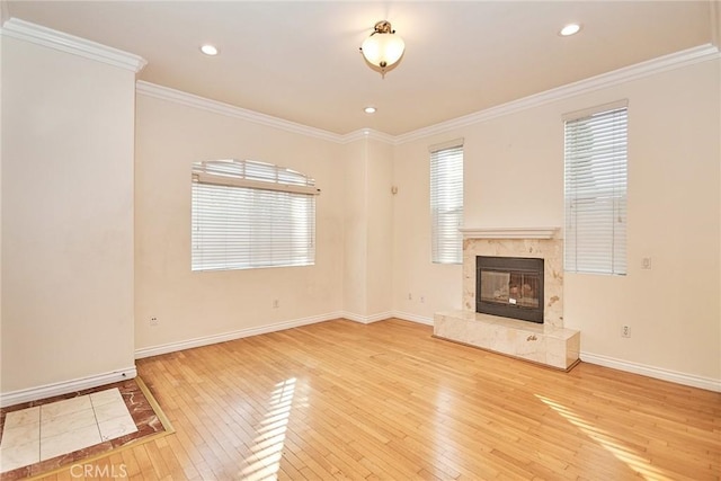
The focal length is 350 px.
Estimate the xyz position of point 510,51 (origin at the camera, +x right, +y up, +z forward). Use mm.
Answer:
(1360, 1711, 3176)

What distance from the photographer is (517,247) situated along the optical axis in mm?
4395

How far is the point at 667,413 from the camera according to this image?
2.71m

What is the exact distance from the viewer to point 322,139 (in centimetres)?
562

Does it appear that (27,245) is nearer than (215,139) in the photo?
Yes

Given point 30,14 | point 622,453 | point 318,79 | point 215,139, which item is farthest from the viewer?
point 215,139

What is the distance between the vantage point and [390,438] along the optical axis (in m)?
2.36

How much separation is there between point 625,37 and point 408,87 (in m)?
1.96

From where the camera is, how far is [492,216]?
4688 mm

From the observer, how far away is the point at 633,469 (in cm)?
208

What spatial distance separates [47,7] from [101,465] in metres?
3.21

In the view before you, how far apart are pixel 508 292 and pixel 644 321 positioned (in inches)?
54.8

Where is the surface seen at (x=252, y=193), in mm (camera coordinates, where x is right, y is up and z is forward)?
(-1479, 650, 4828)

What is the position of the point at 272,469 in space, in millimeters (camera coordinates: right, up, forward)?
(-517, -1338, 2055)

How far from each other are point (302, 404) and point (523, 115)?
13.5ft

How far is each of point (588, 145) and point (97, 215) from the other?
4.98 metres

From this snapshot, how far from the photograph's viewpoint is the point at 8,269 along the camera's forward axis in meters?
2.78

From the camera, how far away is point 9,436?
7.74 ft

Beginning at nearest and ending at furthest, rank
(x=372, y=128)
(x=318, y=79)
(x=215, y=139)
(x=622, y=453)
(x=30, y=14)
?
(x=622, y=453) < (x=30, y=14) < (x=318, y=79) < (x=215, y=139) < (x=372, y=128)

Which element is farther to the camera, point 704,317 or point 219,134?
point 219,134

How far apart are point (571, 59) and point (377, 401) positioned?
141 inches

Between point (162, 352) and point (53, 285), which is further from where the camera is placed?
point (162, 352)

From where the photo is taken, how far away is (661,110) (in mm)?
3367
